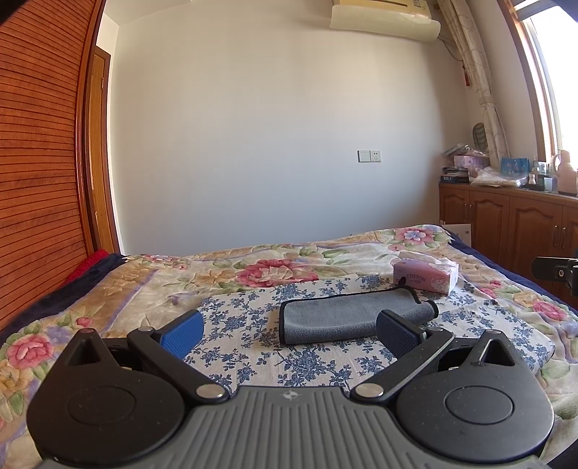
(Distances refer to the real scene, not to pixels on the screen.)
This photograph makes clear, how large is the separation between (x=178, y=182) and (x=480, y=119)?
2.39 meters

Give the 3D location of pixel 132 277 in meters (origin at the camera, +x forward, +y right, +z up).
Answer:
(0.784, -0.531, -0.093)

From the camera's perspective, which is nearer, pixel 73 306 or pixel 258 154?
pixel 73 306

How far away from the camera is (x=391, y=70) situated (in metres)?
1.60

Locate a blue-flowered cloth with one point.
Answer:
(235, 324)

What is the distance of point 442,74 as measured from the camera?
160.5 centimetres

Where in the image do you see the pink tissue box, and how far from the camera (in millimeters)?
(426, 276), 583 millimeters

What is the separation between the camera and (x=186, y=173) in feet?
5.69

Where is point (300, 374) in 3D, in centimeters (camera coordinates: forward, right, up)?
(36.4, 1.4, -18.2)

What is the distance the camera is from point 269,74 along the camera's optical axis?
5.185ft

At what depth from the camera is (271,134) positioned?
170.4 cm

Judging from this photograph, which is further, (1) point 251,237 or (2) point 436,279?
(1) point 251,237

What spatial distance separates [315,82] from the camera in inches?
63.64

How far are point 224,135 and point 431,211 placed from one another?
1.66 meters

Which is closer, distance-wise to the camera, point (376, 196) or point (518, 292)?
point (518, 292)

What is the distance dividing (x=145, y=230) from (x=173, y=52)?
4.603 feet

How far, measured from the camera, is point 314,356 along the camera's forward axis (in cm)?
40.5

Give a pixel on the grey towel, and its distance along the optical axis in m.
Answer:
[350, 318], 0.502 m

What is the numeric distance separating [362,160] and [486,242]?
1.03 meters

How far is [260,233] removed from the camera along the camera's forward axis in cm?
188.1

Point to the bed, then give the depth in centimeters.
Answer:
(108, 288), 67.7 centimeters
